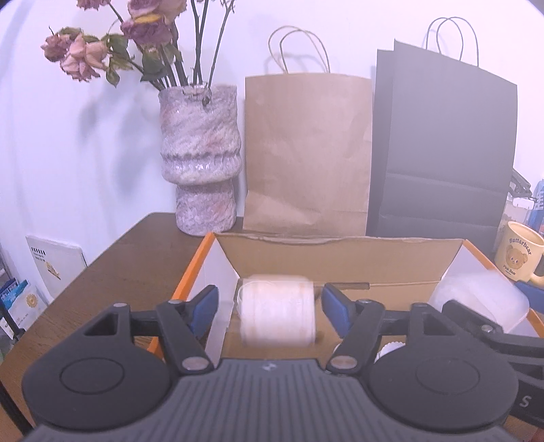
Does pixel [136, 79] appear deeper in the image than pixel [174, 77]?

yes

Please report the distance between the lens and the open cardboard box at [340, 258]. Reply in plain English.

I'd say 28.7 cm.

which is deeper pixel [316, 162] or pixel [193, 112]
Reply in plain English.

Pixel [316, 162] is the more distant one.

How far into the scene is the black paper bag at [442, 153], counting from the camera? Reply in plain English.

Roughly 30.1 cm.

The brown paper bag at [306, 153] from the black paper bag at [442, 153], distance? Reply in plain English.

Close to 21.3 cm.

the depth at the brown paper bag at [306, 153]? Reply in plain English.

Close to 37.6 cm.

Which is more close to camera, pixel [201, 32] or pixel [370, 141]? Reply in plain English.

Pixel [201, 32], I think.

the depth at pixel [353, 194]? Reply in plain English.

I'd say 38.3 cm.

